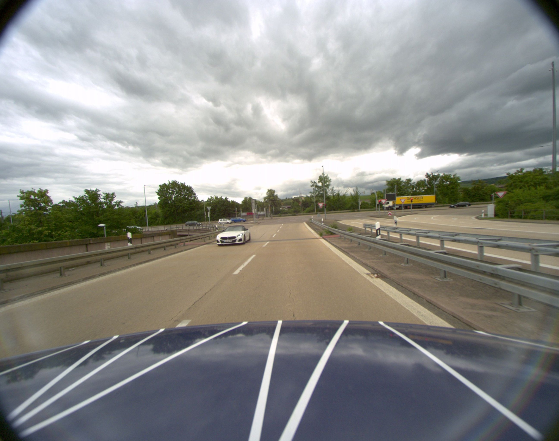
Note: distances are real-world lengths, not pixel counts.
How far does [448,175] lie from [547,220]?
54495 millimetres

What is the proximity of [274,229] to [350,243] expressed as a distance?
62.4ft

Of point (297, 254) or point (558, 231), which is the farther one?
point (558, 231)

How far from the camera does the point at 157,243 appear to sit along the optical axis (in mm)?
12141

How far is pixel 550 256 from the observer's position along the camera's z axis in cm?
347

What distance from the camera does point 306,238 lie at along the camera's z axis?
14.8 meters

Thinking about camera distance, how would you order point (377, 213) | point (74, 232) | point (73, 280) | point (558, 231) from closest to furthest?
point (73, 280) → point (558, 231) → point (74, 232) → point (377, 213)

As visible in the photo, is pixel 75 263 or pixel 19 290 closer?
pixel 19 290

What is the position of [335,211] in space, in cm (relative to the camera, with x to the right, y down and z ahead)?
(1882, -398, 6694)

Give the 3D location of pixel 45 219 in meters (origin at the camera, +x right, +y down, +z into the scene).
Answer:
(-29.16, -0.37, 24.38)

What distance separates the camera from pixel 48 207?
25.9 m

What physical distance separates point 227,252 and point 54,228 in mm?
28191

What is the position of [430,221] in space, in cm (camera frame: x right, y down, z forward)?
(1719, -11, 2254)

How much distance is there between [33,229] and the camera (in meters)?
22.7

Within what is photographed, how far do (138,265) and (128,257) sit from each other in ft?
3.12

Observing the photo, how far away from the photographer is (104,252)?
855cm

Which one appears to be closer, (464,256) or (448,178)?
(464,256)

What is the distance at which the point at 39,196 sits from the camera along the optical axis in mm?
24296

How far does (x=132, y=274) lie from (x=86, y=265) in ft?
4.35

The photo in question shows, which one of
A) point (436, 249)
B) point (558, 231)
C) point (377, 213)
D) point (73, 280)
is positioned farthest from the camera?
point (377, 213)

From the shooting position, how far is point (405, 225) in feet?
63.1

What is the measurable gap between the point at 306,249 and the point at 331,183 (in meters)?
59.9

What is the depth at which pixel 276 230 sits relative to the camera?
85.5ft
